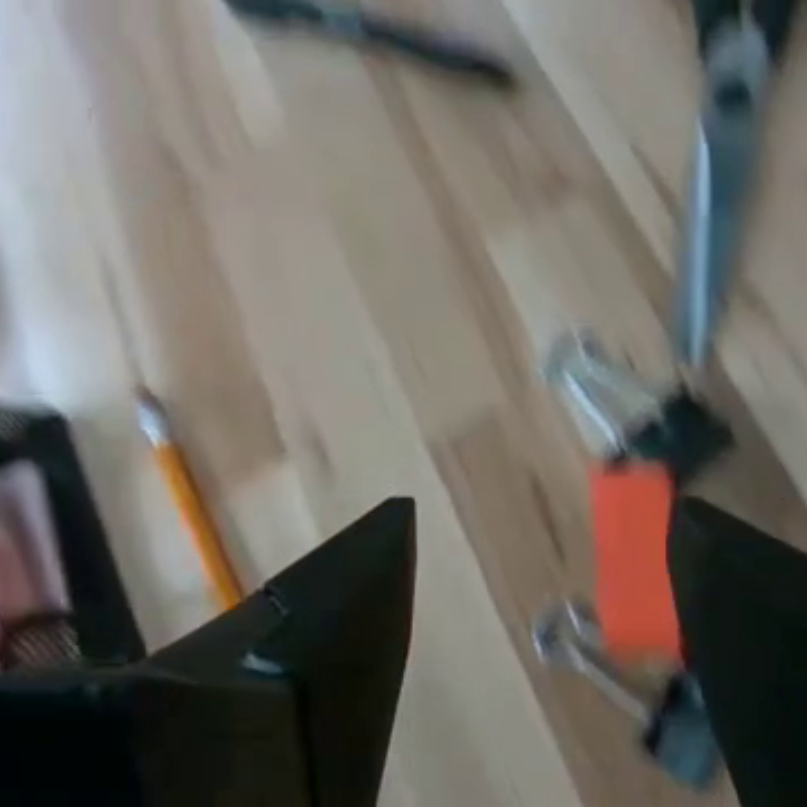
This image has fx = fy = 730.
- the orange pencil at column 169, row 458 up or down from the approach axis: Down
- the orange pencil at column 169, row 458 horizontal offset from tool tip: Left: 0.121 metres
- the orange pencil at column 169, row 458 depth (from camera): 0.248 metres
